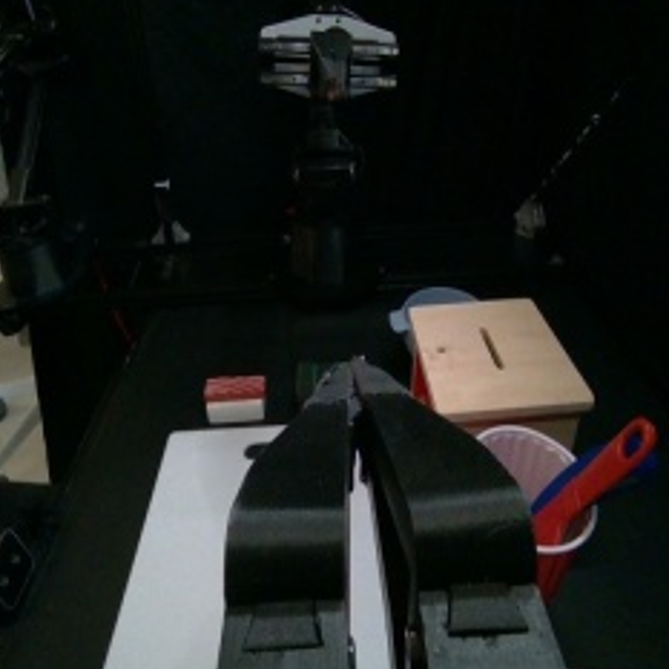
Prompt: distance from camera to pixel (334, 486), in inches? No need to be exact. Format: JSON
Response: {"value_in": 3}

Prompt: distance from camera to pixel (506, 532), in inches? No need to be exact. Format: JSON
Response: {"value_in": 3}

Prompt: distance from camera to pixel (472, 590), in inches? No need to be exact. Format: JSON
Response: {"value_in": 3}

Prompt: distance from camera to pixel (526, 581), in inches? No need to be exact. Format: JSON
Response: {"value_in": 3}

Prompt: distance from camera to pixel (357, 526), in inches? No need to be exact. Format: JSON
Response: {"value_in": 16}

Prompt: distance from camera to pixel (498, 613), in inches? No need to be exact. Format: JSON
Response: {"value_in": 3}

